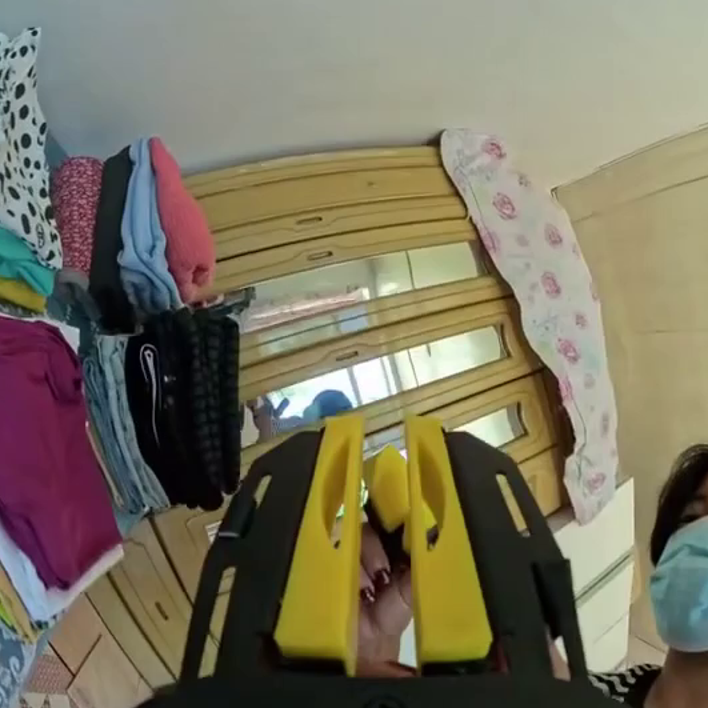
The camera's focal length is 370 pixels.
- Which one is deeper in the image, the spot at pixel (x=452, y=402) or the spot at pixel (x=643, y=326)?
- The spot at pixel (x=643, y=326)
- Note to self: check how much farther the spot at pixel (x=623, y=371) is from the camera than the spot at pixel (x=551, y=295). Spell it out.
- Eighty-seven centimetres
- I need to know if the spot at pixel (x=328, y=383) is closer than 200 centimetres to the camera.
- Yes
